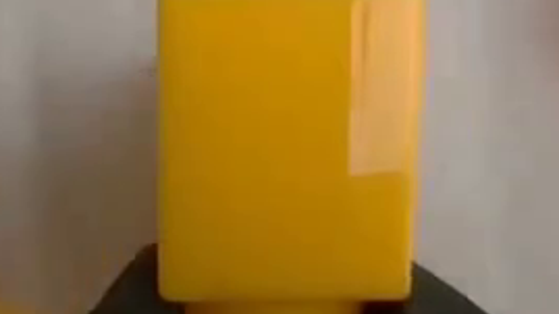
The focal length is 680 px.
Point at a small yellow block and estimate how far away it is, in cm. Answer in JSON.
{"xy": [291, 65], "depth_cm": 7.7}
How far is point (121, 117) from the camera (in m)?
0.125
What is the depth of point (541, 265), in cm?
14.4
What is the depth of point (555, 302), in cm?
14.4
